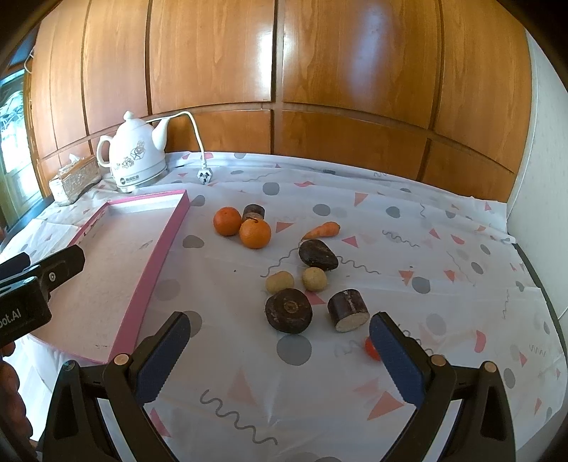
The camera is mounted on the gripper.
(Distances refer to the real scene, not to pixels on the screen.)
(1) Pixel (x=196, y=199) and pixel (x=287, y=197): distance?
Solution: 162 mm.
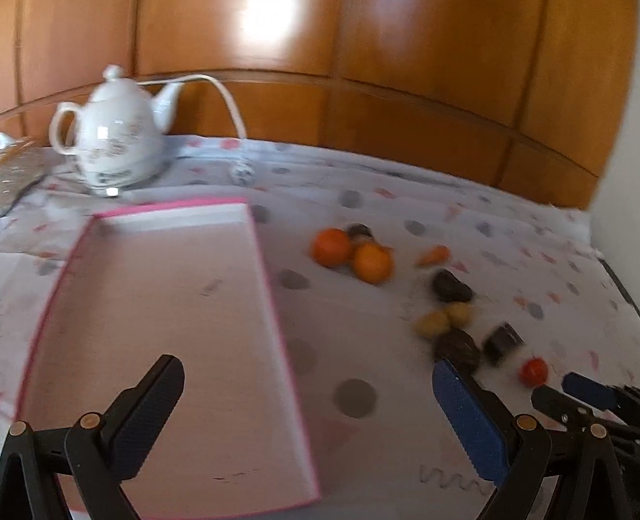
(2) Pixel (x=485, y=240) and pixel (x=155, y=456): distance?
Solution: 481 mm.
